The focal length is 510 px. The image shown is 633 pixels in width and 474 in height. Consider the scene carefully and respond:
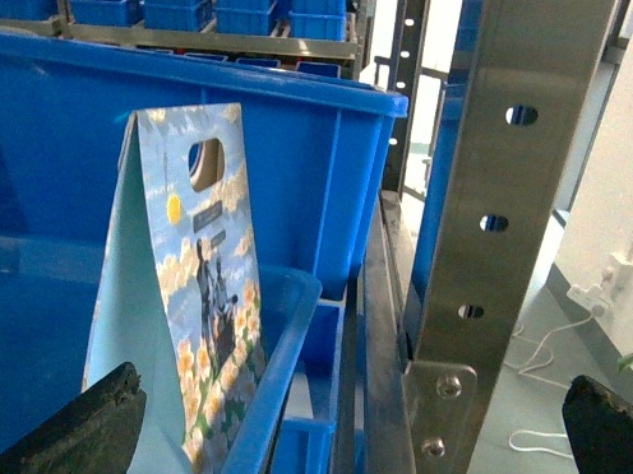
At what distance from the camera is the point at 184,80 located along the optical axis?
365 millimetres

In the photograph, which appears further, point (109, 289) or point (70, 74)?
point (70, 74)

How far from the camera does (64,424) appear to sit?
7.7 cm

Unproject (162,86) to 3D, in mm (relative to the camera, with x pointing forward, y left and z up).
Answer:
(372, 111, 109)

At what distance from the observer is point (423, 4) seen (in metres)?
0.778

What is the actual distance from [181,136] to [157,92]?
199 millimetres

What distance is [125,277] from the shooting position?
184mm

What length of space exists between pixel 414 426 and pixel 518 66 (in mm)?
197

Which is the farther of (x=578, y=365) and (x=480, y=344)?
(x=578, y=365)

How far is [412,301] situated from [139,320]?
0.157 m

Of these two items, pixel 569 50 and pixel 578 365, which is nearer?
pixel 569 50

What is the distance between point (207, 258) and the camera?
22.7 centimetres

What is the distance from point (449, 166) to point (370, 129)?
0.504ft

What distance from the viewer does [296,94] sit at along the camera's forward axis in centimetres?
36.3

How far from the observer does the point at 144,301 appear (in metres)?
0.193

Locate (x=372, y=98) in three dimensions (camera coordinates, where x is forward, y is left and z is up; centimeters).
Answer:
(36.2, -3.9, 9.6)

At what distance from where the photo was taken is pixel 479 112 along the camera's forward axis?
0.214 m
